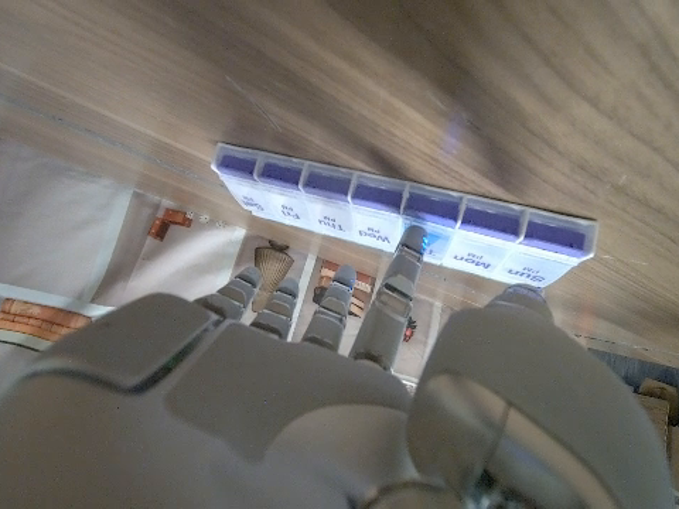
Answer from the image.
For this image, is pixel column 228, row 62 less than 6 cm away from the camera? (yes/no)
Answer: No.
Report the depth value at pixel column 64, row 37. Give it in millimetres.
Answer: 148 mm.
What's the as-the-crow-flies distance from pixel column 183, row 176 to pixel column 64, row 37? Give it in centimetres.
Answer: 19.6 cm.
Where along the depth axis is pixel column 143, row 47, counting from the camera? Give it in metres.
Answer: 0.137 m.
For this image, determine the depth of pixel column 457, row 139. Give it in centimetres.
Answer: 12.9 cm.
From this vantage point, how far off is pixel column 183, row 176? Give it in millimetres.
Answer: 339 mm.
